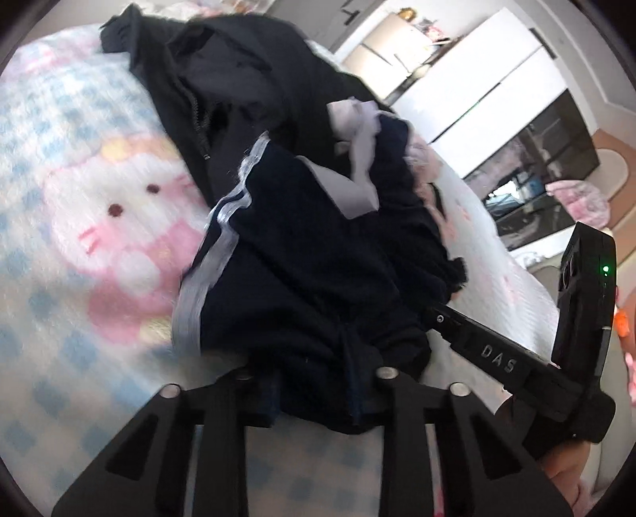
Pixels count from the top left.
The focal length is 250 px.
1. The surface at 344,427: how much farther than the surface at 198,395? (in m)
approx. 0.04 metres
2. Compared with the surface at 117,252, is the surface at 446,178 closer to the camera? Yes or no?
no
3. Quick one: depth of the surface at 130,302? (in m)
approx. 0.09 metres
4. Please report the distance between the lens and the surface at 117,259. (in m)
approx. 0.10 metres
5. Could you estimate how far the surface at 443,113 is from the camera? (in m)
approx. 1.34 metres
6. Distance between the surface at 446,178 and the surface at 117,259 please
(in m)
approx. 1.13 metres
